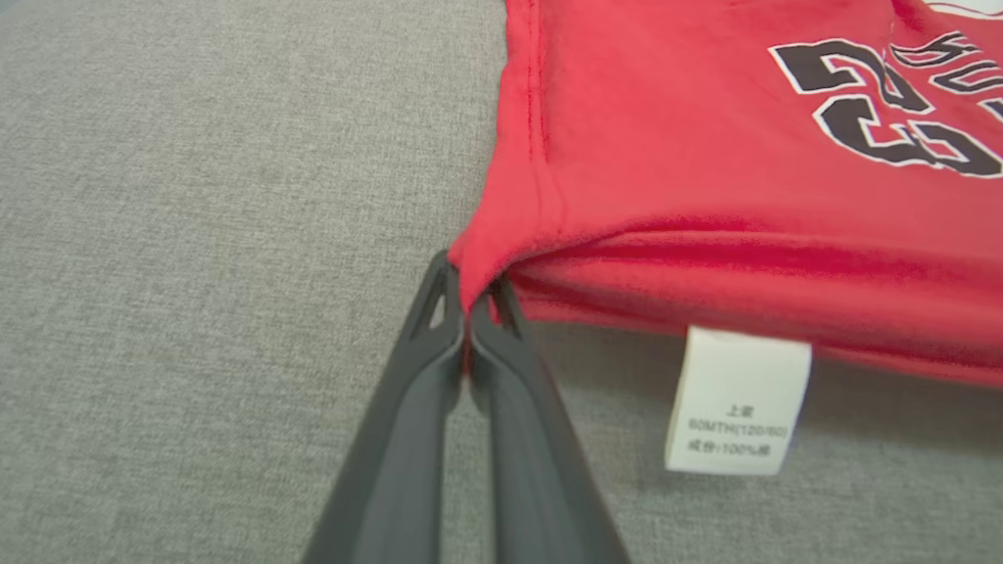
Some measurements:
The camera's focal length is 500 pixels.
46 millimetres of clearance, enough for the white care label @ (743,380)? Yes
